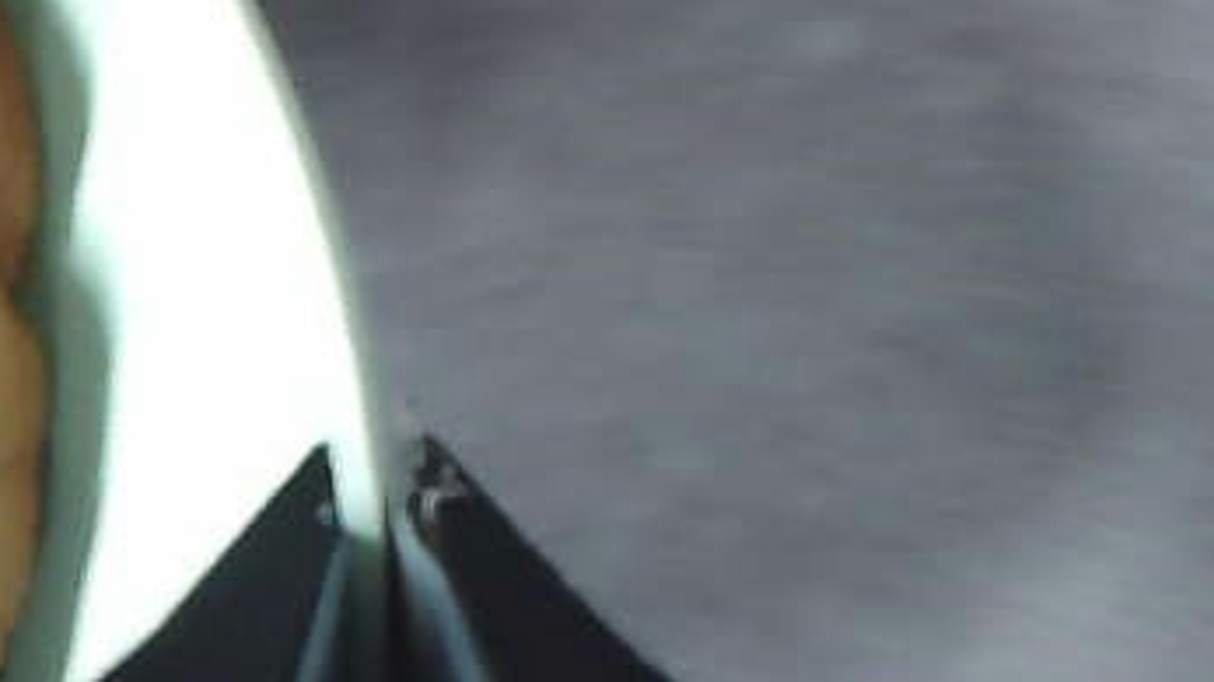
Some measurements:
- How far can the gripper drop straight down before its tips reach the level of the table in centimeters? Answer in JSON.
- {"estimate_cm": 14}
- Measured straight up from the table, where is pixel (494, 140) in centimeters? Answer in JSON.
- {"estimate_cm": 0}
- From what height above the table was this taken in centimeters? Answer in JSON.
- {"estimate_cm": 27}
